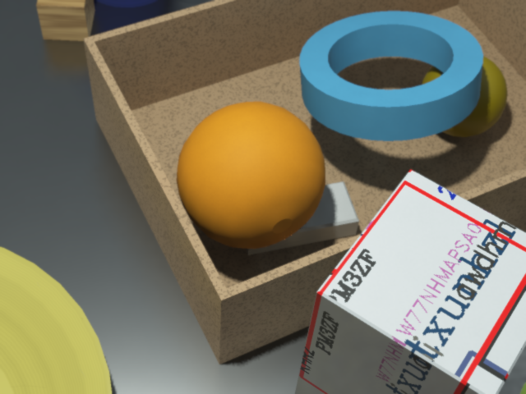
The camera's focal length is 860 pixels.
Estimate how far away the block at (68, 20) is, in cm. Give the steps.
Physical span ≈ 3.7 cm
Endpoints: (39, 20), (92, 20)
Apparent span = 92 − 39 = 53 px
Distance = focal length × physical span ÷ apparent span = 860 × 3.7 ÷ 53 = 60.0 cm
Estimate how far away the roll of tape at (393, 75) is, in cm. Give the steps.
Physical span ≈ 10.5 cm
Endpoints: (301, 75), (481, 75)
Apparent span = 481 − 301 = 180 px
Distance = focal length × physical span ÷ apparent span = 860 × 10.5 ÷ 180 = 50.2 cm
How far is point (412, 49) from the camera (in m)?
0.557
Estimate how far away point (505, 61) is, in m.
0.634
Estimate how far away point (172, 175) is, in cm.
55.6
